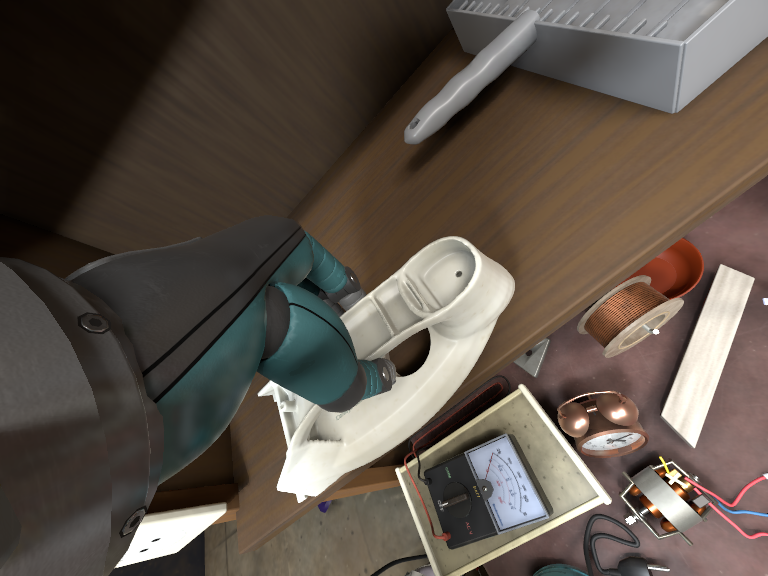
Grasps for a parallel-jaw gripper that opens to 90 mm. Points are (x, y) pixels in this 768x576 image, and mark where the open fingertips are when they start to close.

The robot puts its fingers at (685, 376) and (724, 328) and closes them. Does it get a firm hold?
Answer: No

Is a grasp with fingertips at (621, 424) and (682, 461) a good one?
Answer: No

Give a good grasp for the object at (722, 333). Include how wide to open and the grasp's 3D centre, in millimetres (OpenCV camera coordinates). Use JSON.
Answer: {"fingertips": [[673, 345], [737, 363]], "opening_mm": 55, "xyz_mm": [388, 80, 370]}

